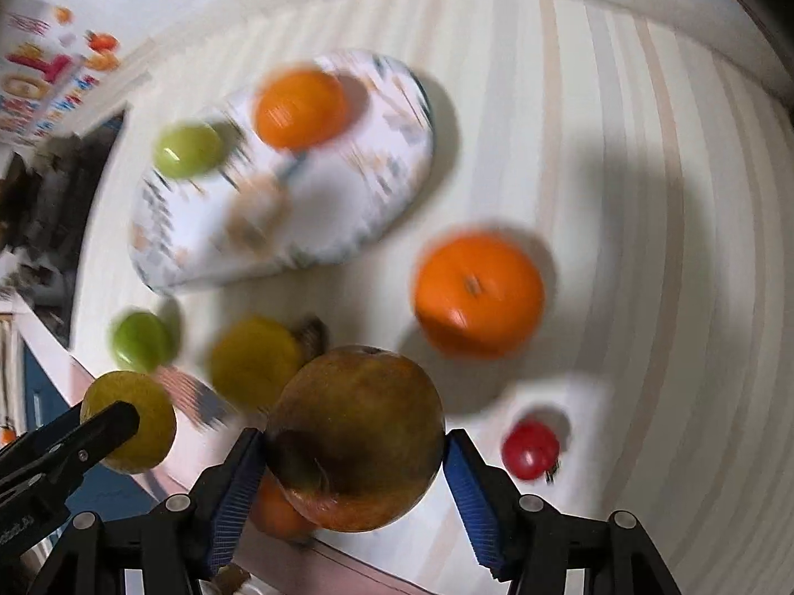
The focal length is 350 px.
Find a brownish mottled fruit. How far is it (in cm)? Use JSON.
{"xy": [356, 429], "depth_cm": 9.2}
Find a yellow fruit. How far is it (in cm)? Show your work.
Location: (258, 356)
Edge pixels: (225, 399), (281, 324)
Size in the image = √((281 - 225)² + (399 - 324)²) = 94 px
Actual size ≈ 5.3 cm
Distance = focal length · actual size / size in the image = 350 · 5.3 / 94 = 19.7 cm
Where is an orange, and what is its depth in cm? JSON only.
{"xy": [477, 288], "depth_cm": 12.9}
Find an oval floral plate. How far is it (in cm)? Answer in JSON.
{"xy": [270, 212], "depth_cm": 21.8}
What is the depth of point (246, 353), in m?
0.180
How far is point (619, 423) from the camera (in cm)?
13.9
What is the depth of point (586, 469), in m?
0.146
